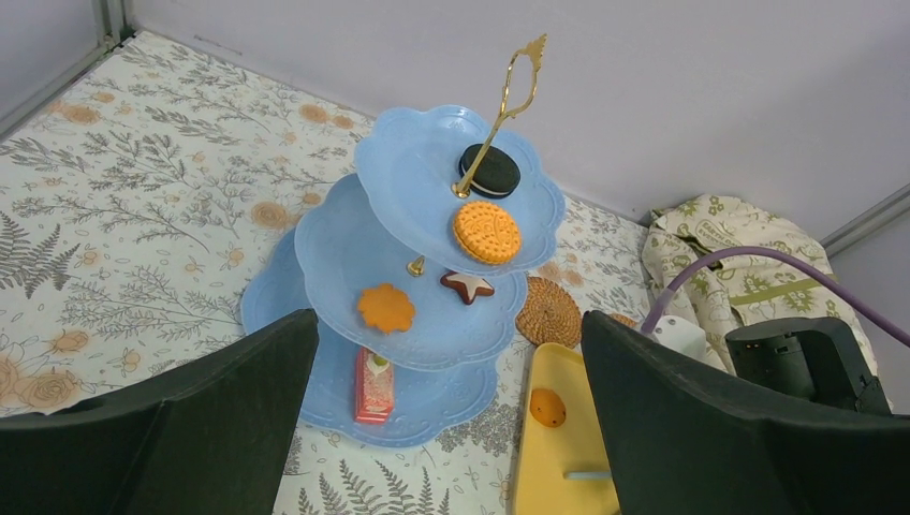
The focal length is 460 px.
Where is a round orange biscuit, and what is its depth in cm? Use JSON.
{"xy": [484, 227], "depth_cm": 30.3}
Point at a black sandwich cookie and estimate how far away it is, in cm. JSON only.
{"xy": [497, 176], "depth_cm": 33.8}
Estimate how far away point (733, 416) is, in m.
0.069
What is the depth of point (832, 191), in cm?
76.3
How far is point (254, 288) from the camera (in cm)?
42.7
